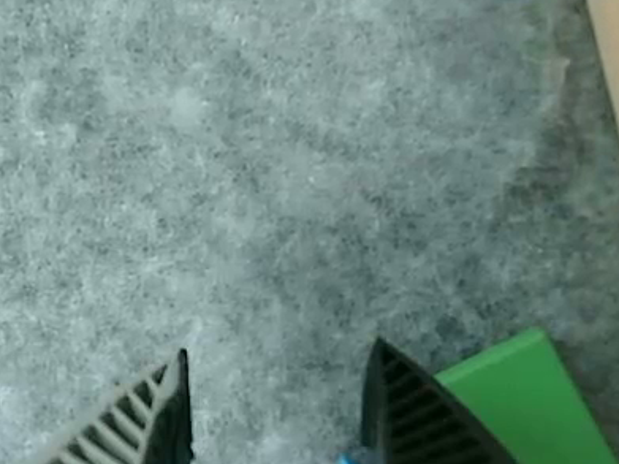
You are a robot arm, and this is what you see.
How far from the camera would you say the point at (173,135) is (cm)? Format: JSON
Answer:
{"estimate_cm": 15.1}
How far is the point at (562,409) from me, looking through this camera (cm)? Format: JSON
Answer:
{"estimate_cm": 12.6}
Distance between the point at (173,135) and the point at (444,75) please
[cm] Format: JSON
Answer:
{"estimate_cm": 5.6}
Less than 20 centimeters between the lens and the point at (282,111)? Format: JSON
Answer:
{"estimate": true}
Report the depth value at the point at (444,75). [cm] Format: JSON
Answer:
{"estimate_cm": 14.3}
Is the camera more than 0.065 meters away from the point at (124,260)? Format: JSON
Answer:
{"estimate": true}
